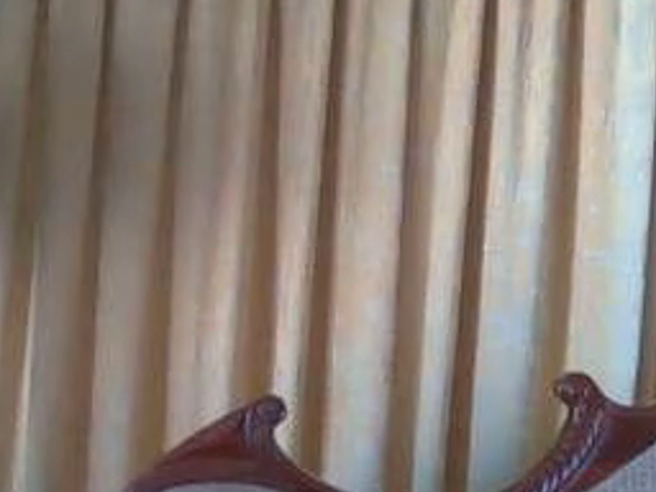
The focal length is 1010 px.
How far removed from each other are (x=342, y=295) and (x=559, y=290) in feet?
1.657

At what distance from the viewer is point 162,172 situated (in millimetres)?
2397

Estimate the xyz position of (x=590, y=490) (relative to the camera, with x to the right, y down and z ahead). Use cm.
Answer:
(47.4, 44.3, 181.9)

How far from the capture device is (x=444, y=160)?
2.395 metres

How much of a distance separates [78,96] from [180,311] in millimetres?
561

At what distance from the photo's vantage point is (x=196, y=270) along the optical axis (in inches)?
93.89

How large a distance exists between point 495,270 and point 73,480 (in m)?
1.119

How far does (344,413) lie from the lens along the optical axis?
7.738 ft

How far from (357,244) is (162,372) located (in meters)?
0.553

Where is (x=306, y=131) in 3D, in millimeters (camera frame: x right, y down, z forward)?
(-53, -261, 2400)

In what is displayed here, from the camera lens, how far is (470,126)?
7.893 ft

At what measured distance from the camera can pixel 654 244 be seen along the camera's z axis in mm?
2389

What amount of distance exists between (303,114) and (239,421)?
0.860m

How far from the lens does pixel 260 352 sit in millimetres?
2377

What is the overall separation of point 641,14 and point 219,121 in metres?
0.994

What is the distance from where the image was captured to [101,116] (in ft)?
7.868

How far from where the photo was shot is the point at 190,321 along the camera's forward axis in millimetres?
2377

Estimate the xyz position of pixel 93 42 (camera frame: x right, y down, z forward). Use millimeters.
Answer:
(-553, -476, 2407)
